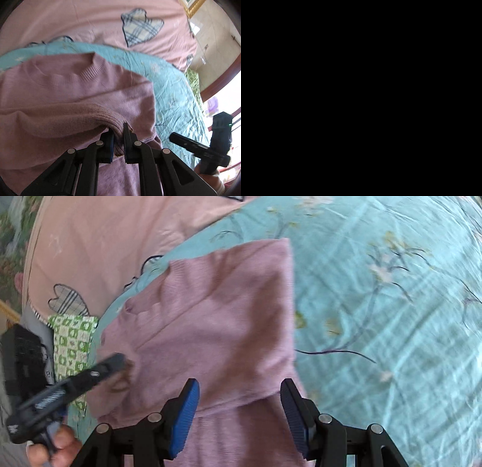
Could you estimate how far the ribbed sleeve cuff at (114,119) is from the camera? (in cm) A rough figure will do. Return JSON. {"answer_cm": 11}
What distance is the pink sweater at (63,84) from the camera at? (in cm) A rough figure will do. Return JSON. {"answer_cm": 17}
what is distance between the pink sweater at (63,84) and the ribbed sleeve cuff at (114,119)
(in cm) A rough figure will do. Return JSON. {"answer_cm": 14}
I'd like to know the distance between point (185,94) and point (57,97). (in cm) A rough figure will do. Return JSON. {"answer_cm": 56}
Checking: how far is point (185,94) from my camera right now? (in cm) A rough figure will do. Return JSON. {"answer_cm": 42}
What distance is point (180,107) from the camera at? (in cm) A rough figure will do. Return JSON. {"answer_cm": 35}
